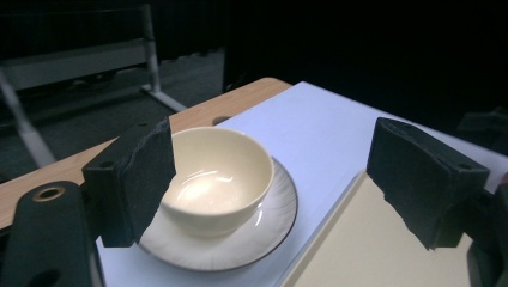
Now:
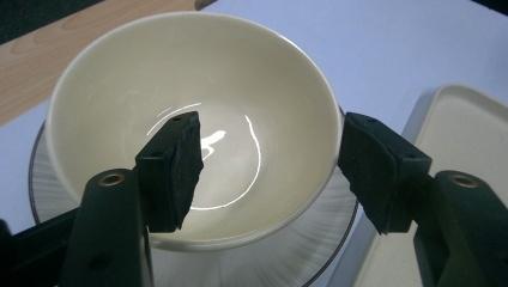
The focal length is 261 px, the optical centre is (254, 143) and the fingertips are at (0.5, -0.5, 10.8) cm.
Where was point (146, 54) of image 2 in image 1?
[182, 148]
